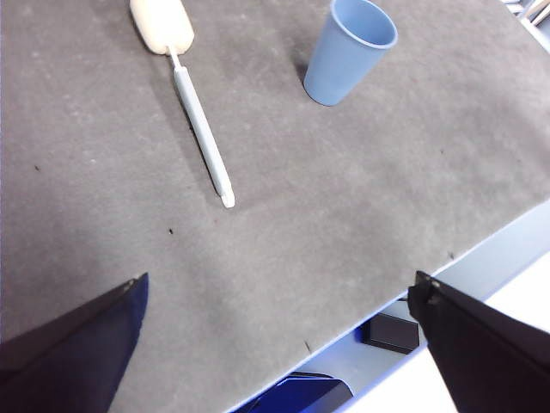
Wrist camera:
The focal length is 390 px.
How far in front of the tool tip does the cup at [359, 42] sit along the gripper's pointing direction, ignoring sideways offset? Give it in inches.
12.7 in
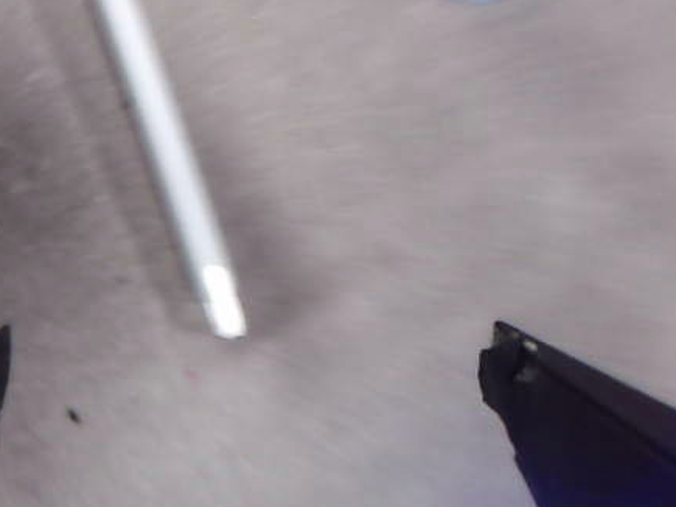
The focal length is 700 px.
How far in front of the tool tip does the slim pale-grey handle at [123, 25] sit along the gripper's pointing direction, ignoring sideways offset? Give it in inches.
6.8 in
